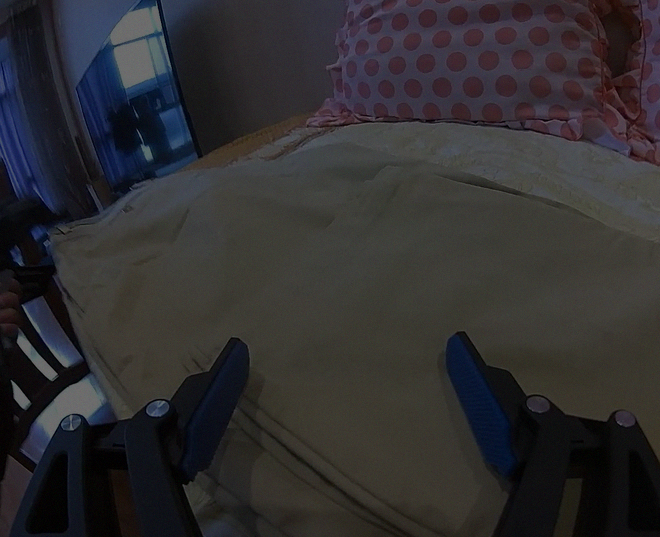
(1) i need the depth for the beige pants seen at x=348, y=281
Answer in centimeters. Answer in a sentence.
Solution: The distance between the lens and the beige pants seen at x=348, y=281 is 16.4 cm.
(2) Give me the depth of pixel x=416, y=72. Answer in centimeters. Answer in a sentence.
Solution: Pixel x=416, y=72 has a depth from the camera of 38.9 cm.
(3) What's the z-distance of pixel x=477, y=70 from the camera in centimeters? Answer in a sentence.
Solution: Pixel x=477, y=70 is at a depth of 33.5 cm.
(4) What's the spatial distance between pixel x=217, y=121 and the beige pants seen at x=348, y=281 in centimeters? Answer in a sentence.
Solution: The 3D distance between pixel x=217, y=121 and the beige pants seen at x=348, y=281 comes to 100.1 cm.
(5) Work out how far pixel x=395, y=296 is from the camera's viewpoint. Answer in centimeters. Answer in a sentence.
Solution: From the viewpoint of this photo, pixel x=395, y=296 is 15.0 cm away.
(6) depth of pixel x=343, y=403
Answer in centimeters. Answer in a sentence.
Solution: The distance between the lens and pixel x=343, y=403 is 11.6 cm.
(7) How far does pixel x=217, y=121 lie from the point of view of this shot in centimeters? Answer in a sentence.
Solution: The distance between the lens and pixel x=217, y=121 is 95.6 cm.
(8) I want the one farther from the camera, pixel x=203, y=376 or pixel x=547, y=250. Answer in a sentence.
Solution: Between pixel x=203, y=376 and pixel x=547, y=250, the object deeper in the scene is pixel x=547, y=250.
